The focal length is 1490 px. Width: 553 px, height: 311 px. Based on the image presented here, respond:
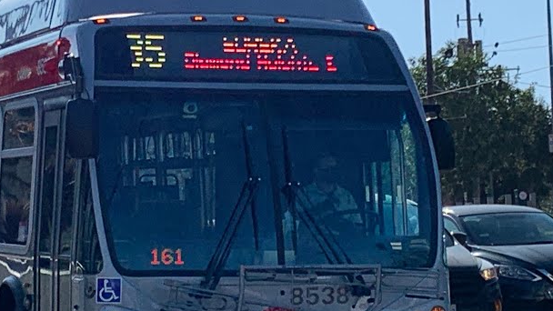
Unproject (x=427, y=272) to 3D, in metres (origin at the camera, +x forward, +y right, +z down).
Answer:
(9.85, 1.00, 0.77)

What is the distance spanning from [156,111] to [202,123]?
31 centimetres

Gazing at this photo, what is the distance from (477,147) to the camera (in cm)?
5389

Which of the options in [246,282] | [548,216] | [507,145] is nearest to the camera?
[246,282]

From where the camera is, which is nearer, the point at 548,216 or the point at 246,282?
the point at 246,282

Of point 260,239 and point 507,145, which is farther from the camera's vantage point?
point 507,145

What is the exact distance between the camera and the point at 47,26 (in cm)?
1107

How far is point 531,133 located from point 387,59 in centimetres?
4713

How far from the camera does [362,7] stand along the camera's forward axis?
10884 mm

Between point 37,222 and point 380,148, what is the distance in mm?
2487

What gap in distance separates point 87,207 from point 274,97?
4.76ft

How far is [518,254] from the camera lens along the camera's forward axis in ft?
62.2

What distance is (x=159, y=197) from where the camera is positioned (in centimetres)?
948

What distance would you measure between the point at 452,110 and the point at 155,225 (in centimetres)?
4497

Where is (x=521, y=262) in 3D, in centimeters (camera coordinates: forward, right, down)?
(1880, 310, 135)

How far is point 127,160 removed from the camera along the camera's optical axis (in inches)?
375

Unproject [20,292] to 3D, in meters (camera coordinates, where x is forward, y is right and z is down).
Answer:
(10.84, -1.88, 1.00)

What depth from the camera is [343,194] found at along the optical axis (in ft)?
32.0

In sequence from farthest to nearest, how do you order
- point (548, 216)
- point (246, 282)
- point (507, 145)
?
point (507, 145)
point (548, 216)
point (246, 282)

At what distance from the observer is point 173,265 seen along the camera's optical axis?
30.9ft

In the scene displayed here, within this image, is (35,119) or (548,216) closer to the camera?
(35,119)

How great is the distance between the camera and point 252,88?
9867mm

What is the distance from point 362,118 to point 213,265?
1.48 m
